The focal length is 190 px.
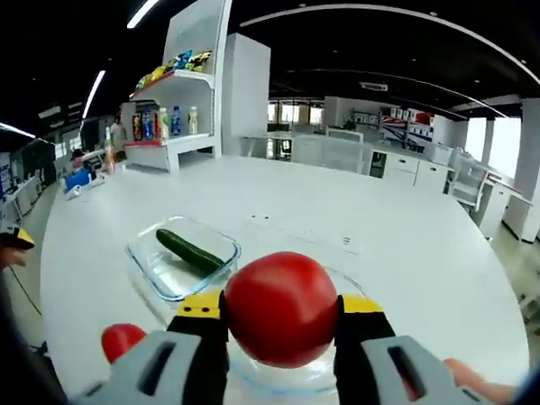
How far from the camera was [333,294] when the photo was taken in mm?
83

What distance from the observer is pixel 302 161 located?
3.467 feet

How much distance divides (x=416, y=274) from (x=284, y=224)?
1.024 feet

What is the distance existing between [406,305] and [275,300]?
10.64 inches

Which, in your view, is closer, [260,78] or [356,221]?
[356,221]

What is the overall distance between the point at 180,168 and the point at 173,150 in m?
0.127

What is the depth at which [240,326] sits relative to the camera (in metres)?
0.076

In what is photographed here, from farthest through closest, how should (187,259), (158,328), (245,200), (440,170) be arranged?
1. (440,170)
2. (245,200)
3. (187,259)
4. (158,328)

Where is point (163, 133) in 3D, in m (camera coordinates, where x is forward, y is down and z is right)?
(0.858, -0.369, -0.577)

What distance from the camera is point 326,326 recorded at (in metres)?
0.072

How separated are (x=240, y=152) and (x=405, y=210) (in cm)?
271.7

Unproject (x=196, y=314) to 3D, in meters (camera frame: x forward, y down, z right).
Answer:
(0.072, 0.051, -0.034)

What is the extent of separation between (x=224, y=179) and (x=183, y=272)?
20.60 inches

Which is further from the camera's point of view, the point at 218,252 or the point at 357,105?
the point at 357,105

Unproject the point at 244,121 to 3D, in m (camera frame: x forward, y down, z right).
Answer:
(2.839, -1.297, -0.418)

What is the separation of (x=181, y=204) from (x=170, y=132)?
0.884 metres

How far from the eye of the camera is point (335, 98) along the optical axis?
19.556ft

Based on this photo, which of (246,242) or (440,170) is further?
(440,170)

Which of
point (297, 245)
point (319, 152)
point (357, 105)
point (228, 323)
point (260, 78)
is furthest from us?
point (357, 105)

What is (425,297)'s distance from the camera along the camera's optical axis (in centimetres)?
20.6

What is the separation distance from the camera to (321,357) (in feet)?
0.522

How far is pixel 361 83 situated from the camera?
457.8 centimetres

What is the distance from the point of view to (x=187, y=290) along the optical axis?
0.834 feet
